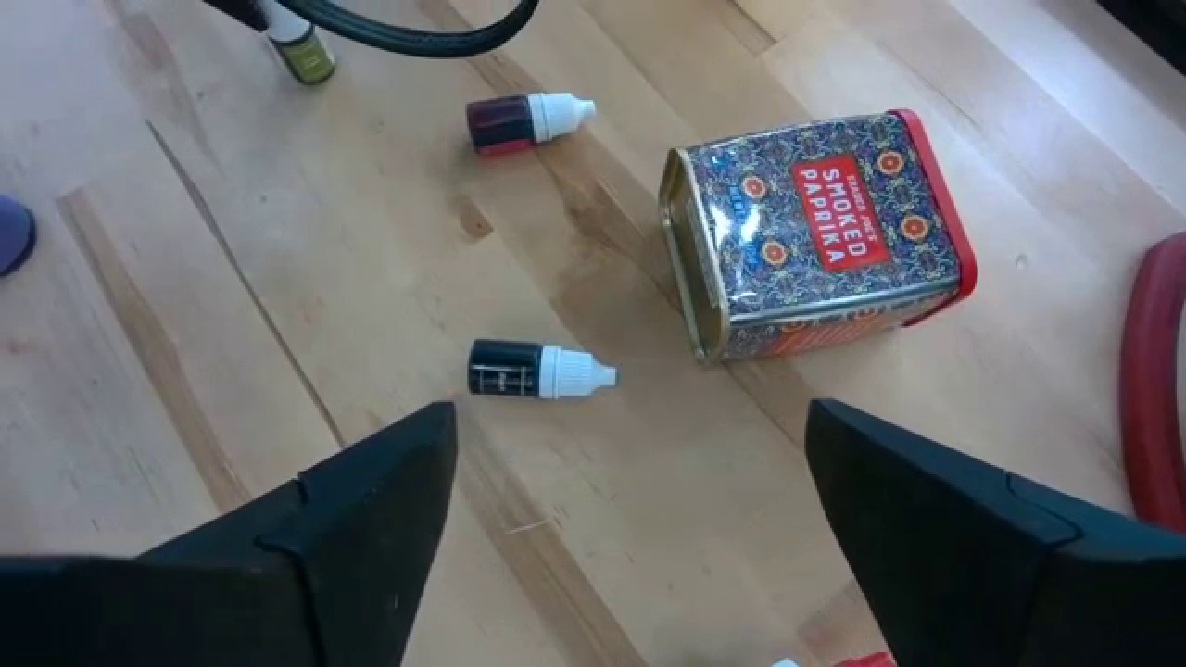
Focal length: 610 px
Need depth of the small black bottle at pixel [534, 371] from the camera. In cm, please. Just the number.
19.7

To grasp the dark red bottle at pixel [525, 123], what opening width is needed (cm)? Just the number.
1.8

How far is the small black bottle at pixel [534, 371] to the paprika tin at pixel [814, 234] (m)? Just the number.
0.097

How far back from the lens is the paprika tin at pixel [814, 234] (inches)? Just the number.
7.2

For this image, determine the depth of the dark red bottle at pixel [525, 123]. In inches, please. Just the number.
8.9

